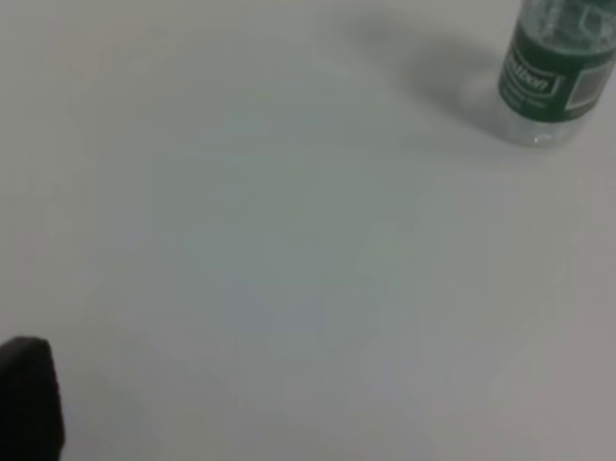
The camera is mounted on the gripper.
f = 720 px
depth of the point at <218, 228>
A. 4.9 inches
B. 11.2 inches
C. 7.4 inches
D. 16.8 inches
D
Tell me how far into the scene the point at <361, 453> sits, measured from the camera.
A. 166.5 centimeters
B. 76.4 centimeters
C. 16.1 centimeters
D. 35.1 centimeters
D
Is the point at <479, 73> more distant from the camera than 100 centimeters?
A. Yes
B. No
B
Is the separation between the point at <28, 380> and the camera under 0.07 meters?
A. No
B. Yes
A
